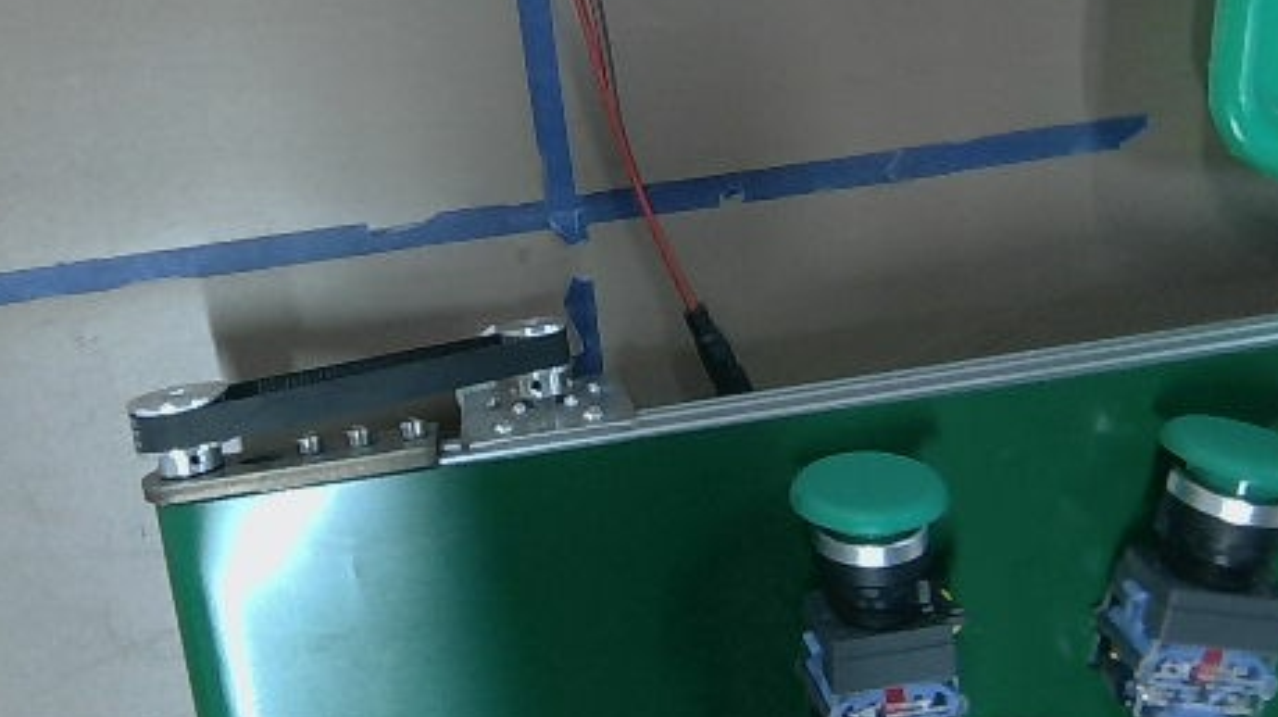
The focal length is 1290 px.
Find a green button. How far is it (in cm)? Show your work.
Location: (859, 496)
Opposite edges: (790, 494), (945, 494)
Span in the image = 945 - 790 = 155 px
Actual span ~ 3.8 cm
Distance from the camera = focal length * actual span / span in the image = 1290 * 3.8 / 155 = 31.6 cm
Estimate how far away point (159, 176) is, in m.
0.402
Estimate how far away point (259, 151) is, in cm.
40.1
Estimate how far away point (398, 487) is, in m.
0.342
